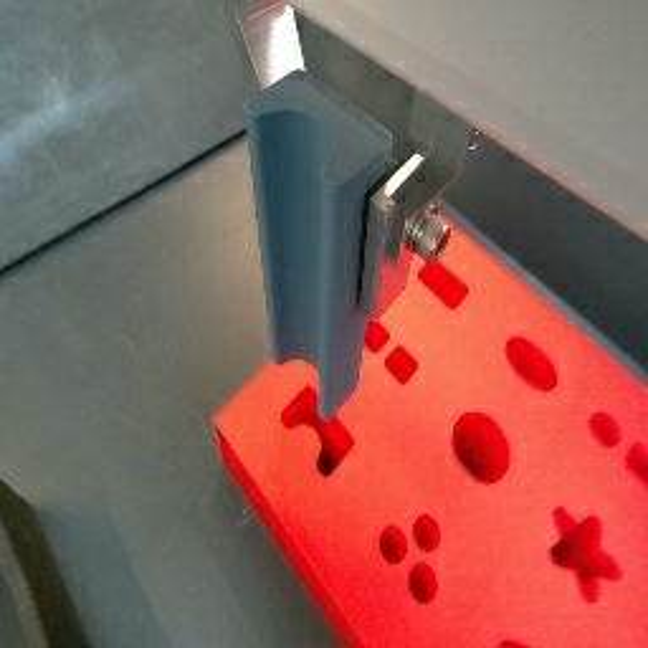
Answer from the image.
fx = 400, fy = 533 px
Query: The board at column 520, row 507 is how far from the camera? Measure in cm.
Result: The distance between the lens and the board at column 520, row 507 is 22.7 cm.
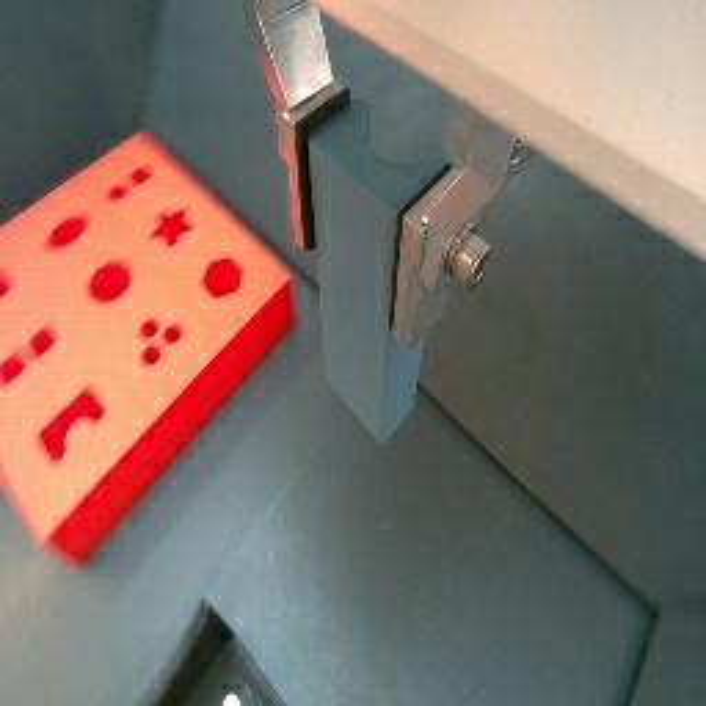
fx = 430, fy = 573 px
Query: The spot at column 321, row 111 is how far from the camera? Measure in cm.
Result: The distance between the lens and the spot at column 321, row 111 is 12.7 cm.
